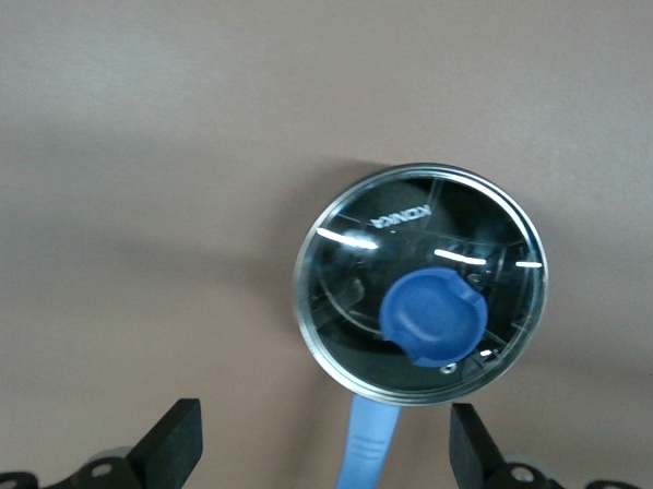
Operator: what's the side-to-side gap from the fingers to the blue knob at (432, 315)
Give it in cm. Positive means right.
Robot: 5.6
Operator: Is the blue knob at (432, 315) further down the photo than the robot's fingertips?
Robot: no
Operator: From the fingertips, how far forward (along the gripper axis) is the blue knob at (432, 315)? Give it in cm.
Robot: 8.2
